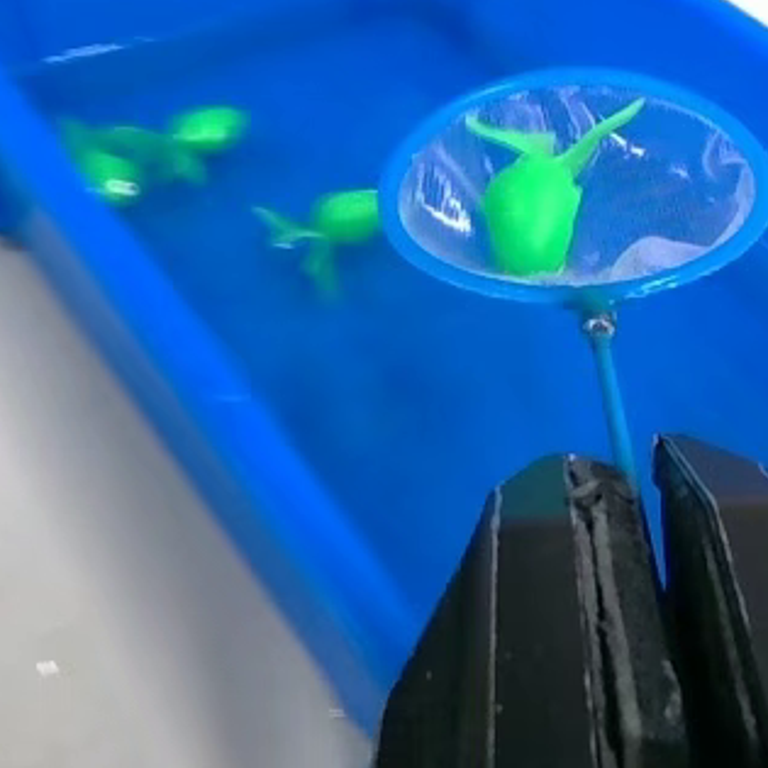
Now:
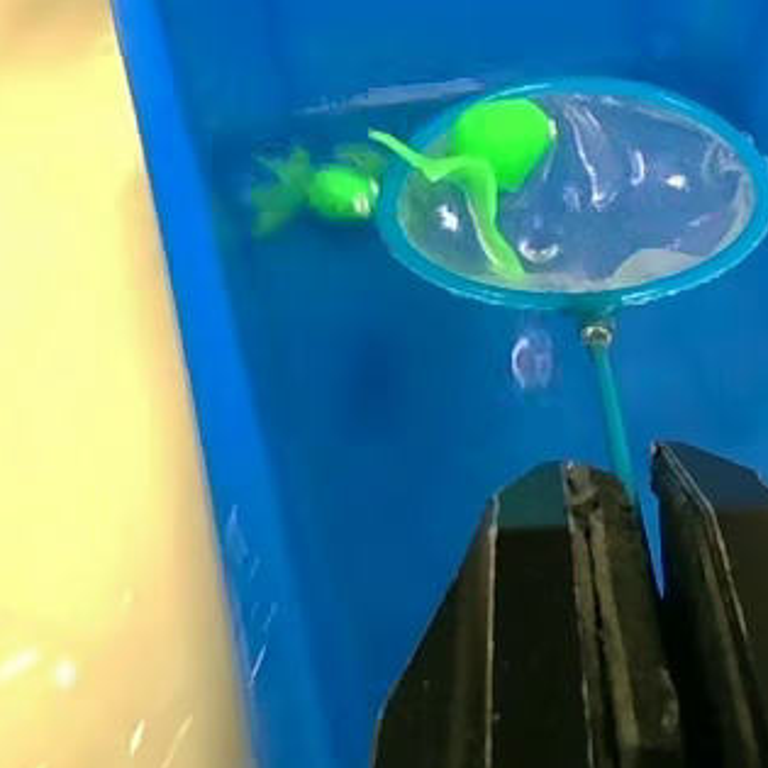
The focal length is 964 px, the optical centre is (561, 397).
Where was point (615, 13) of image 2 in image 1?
out of view
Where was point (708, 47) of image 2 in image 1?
out of view
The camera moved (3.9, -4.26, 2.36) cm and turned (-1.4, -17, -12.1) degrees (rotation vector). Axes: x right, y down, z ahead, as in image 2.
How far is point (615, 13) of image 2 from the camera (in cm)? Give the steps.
In image 1: out of view, so can't triangulate
Depth ≈ 31.2 cm
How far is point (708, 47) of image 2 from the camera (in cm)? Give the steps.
In image 1: out of view, so can't triangulate
Depth ≈ 32.8 cm
